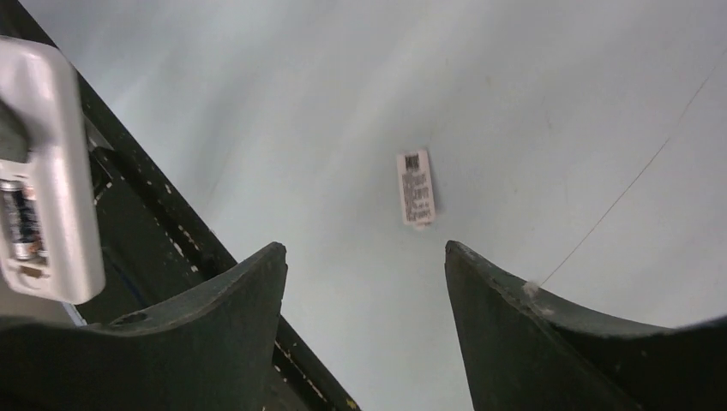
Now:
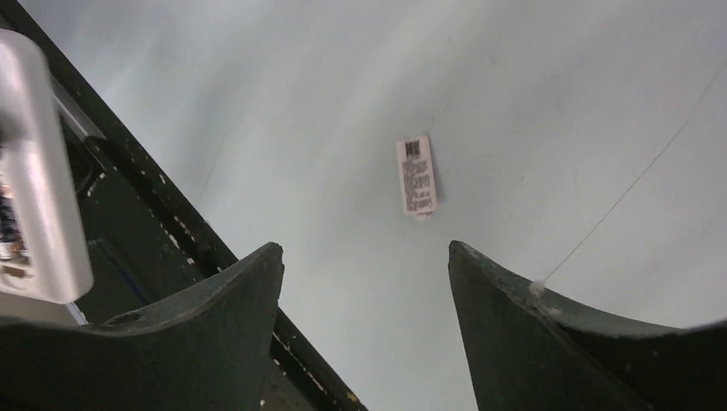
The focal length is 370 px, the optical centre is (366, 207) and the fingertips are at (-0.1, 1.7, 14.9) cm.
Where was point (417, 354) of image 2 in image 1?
[416, 360]
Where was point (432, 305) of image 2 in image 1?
[430, 311]
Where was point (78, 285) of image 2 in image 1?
[91, 286]
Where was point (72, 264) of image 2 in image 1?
[87, 265]
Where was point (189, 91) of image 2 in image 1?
[197, 104]
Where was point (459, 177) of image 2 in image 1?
[456, 189]
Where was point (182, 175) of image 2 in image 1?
[188, 184]
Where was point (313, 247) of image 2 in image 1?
[315, 255]
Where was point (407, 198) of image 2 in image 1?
[406, 209]
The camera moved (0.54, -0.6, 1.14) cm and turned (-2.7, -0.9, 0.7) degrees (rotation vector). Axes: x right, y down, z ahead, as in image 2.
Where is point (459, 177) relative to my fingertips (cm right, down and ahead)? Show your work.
In image 1: (456, 189)
Lens distortion: small
With the camera's turn undone = (456, 189) rotated by (2.7, 0.9, -0.7) degrees = (462, 170)
Parallax in y = 170 − 177 = -7 px, too small to triangulate
Depth ≈ 25.8 cm
Right of the camera = (x − centre x) × depth ÷ focal length = (459 − 366) × 25.8 ÷ 370 = 6.5 cm
Down from the camera = (y − centre y) × depth ÷ focal length = (177 − 207) × 25.8 ÷ 370 = -2.1 cm
Offset = (right, down, depth) − fingertips = (6.5, -2.1, 25.8) − (-0.1, 1.7, 14.9) = (6.6, -3.8, 10.9) cm
Between the fingers? no
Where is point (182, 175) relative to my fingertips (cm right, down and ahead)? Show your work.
In image 1: (188, 184)
Lens distortion: small
With the camera's turn undone = (188, 184) rotated by (2.7, 0.9, -0.7) degrees = (194, 169)
Parallax in x = 194 − 182 = 12 px
Pixels from centre = 194 − 366 = -172 px
Depth = (focal length × move right − pixels from centre × move ahead) ÷ parallax = (370 × 0.54 − (-172) × 1.14) ÷ 12 = (199.8 − (-196.08)) ÷ 12 = 395.88 ÷ 12 = 33.0 cm
Right of the camera ≈ -16.6 cm
Down from the camera ≈ -2.8 cm
Offset = (right, down, depth) − fingertips = (-16.6, -2.8, 33.0) − (-0.1, 1.7, 14.9) = (-16.5, -4.5, 18.1) cm
Between the fingers? no
